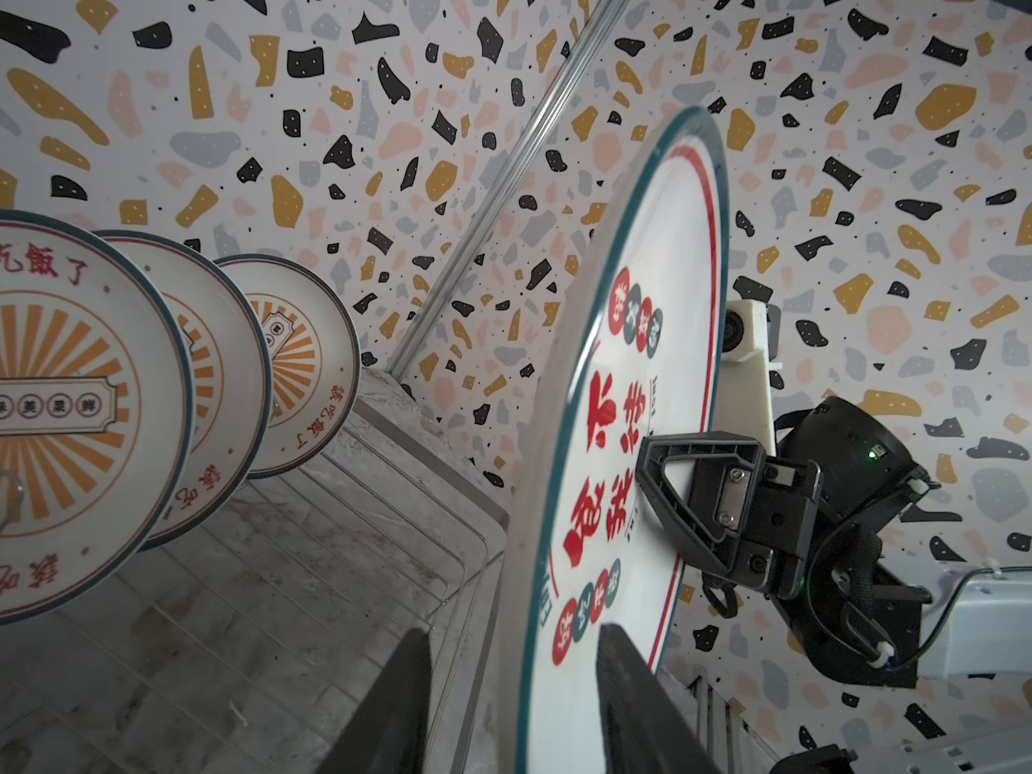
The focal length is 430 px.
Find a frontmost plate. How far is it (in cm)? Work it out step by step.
Pixel: (298, 310)
Edges: (280, 258), (310, 457)
Span in the image = √((310 − 280)² + (457 − 258)²) = 201 px
Real span ≈ 16.5 cm
Distance = focal length × real span ÷ span in the image = 430 × 16.5 ÷ 201 = 35.3 cm
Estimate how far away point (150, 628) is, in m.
0.26
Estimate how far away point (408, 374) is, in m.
0.89
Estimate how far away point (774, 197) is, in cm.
67.8
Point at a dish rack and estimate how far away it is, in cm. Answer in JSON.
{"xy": [213, 662], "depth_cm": 27.1}
